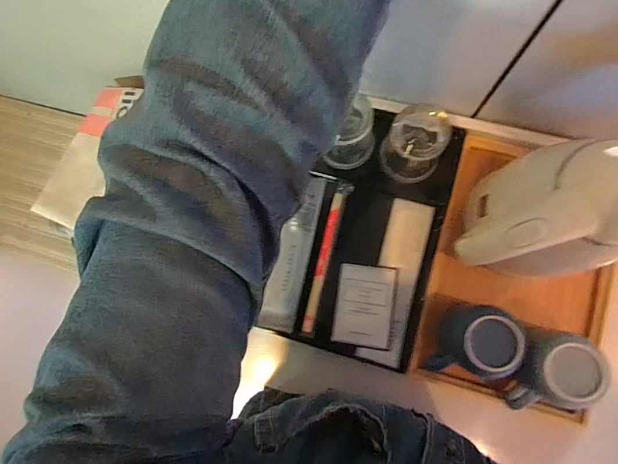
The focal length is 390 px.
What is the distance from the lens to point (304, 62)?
7.27 inches

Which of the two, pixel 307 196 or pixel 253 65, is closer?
pixel 253 65

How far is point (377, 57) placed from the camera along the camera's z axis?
461mm

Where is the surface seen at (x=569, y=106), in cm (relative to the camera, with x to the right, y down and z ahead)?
(28.4, -13.6, 42.3)

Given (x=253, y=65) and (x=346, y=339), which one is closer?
(x=253, y=65)

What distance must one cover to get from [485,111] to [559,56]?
131 mm

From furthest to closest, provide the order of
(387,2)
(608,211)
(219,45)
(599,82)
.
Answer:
(599,82) > (608,211) > (387,2) > (219,45)

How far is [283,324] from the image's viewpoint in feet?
1.683

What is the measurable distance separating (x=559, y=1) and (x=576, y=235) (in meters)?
0.191

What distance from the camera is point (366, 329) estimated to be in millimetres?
504

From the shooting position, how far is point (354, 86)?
0.220 meters

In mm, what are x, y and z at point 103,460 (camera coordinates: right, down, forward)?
(-79, 88, 149)

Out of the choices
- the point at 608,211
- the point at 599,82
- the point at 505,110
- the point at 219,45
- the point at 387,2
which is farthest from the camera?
the point at 505,110

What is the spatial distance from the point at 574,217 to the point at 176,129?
32.9cm

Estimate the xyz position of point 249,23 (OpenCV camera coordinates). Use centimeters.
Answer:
(-2.6, -9.3, 17.2)

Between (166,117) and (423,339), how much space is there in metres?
0.426

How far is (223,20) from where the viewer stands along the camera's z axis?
0.566 ft

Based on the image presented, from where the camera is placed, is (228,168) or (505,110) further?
(505,110)

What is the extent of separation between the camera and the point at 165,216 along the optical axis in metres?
0.170

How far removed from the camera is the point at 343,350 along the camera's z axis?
50.6 centimetres

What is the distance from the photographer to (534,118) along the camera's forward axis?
0.466 m

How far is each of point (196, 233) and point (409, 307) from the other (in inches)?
15.18

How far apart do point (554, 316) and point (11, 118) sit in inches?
52.54
